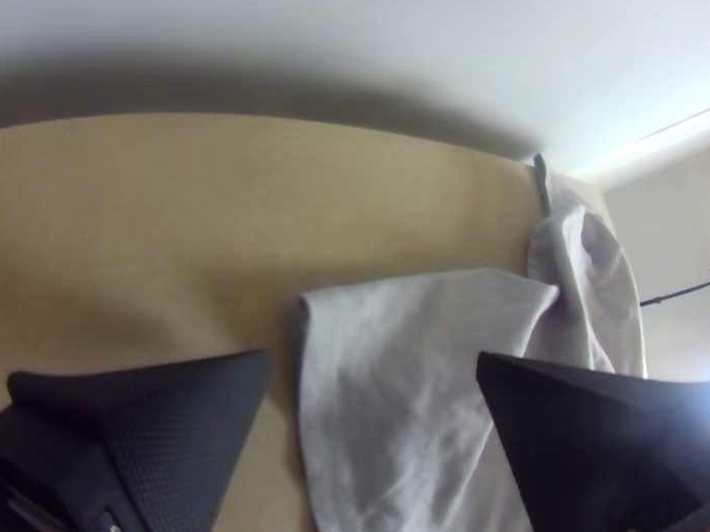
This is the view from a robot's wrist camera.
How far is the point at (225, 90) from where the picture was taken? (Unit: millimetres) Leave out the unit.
272
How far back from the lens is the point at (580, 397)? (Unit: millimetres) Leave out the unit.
58
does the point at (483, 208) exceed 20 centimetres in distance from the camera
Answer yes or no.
Yes.
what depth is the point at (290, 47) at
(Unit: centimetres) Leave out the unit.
24.8
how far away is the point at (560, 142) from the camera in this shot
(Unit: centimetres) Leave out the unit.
64.1
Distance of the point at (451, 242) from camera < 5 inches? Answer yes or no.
No.
